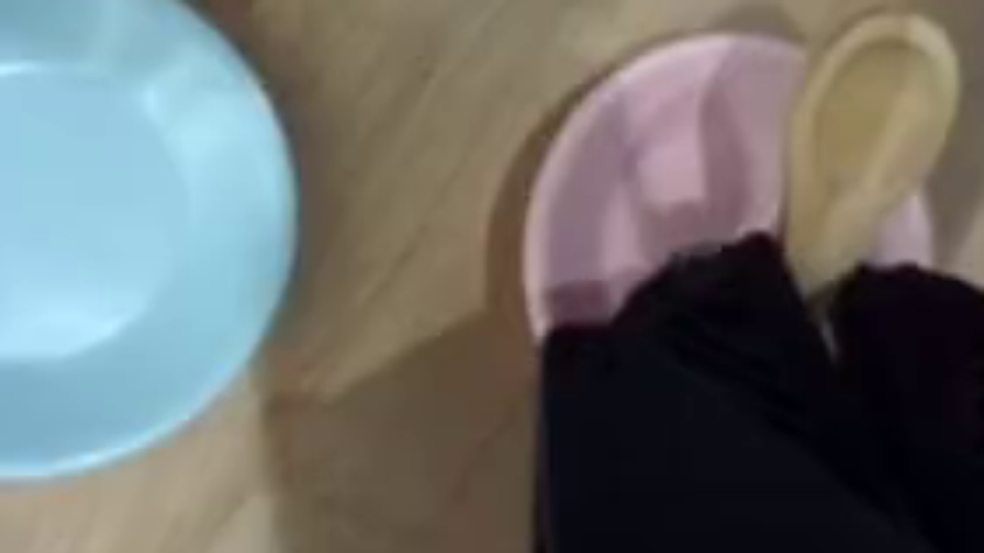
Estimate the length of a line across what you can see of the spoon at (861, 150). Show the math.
Real span ~ 2.3 cm
Edges: (792, 116), (923, 182)
Apparent span = sqrt((923 - 792)**2 + (182 - 116)**2) = 147 px
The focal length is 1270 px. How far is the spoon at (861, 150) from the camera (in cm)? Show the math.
Depth = focal length * real span / apparent span = 1270 * 2.3 / 147 = 19.9 cm
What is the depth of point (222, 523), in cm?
20.7
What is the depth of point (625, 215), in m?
0.220
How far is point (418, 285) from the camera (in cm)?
21.8
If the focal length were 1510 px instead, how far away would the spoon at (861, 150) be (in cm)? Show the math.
Depth = focal length * real span / apparent span = 1510 * 2.3 / 147 = 23.6 cm
